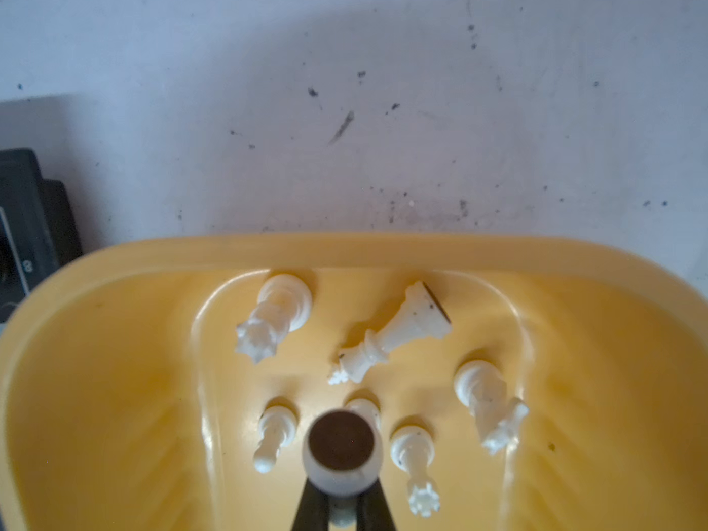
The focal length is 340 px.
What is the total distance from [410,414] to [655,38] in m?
0.142

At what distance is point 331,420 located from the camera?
0.079m

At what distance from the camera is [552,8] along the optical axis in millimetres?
112

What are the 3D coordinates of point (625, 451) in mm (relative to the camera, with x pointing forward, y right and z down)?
(93, 74, 48)

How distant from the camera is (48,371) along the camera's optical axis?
73mm

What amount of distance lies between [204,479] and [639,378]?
158 millimetres

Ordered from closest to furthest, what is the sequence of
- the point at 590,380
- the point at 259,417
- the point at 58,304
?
the point at 58,304 → the point at 590,380 → the point at 259,417

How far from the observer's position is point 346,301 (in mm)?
125

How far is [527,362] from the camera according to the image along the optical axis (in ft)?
0.418

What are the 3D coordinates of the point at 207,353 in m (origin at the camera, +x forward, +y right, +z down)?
(0.129, -0.058, 0.033)

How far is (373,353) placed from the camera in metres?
0.117

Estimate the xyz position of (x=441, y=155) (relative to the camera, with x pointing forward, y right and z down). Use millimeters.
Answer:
(120, 29, -34)

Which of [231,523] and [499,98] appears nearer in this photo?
[499,98]

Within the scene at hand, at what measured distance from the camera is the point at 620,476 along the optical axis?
94 millimetres

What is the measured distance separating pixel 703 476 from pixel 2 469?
0.153 m

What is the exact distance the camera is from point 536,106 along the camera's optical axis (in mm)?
117

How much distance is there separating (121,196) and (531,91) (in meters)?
0.146

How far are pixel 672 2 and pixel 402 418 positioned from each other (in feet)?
0.506

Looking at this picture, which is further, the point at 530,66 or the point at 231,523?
the point at 231,523

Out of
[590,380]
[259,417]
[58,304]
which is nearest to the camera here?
[58,304]

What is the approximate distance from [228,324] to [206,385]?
0.089 ft

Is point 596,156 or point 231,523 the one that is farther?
point 231,523

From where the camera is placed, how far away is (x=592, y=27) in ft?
0.370
